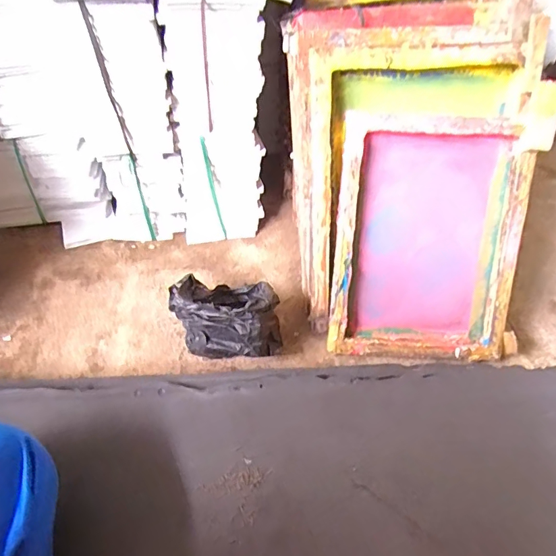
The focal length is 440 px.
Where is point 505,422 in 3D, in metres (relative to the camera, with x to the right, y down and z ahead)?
(0.322, 0.206, 0.623)

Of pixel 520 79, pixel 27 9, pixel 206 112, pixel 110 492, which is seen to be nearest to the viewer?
pixel 110 492

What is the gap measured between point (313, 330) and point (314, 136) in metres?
0.33

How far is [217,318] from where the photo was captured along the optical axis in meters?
0.69

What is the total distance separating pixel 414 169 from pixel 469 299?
240 mm

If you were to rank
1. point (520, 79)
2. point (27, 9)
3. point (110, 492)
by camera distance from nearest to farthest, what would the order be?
1. point (110, 492)
2. point (27, 9)
3. point (520, 79)

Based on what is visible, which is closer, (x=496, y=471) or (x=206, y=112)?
(x=496, y=471)

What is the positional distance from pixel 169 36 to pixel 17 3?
201 mm

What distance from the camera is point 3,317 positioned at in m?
0.80

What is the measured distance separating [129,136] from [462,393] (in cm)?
68.0

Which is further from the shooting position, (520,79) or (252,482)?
(520,79)

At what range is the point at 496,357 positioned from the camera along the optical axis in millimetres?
752

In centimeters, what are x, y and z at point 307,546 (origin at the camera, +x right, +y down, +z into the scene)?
(3.6, 33.0, 52.6)

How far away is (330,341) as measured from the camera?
765mm

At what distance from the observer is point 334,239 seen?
0.73 m

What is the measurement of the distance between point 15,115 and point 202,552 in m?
0.77

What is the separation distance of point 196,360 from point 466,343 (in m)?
0.47

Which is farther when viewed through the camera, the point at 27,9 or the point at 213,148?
the point at 213,148

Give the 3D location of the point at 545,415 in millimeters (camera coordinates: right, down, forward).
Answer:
(383, 197, 632)

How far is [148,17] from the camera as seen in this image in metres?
0.65

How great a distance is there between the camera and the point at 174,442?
59.4 centimetres

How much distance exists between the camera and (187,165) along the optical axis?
2.785 feet

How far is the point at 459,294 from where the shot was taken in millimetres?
754
